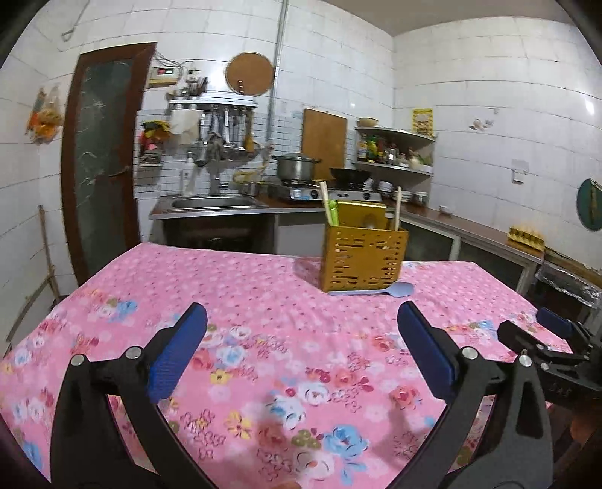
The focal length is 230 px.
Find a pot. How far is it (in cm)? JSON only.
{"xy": [297, 167], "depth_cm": 136.8}
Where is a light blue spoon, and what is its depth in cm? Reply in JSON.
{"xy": [398, 289], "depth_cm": 43.2}
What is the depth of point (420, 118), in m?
1.809
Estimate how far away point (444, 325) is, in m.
0.330
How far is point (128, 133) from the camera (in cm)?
109.0
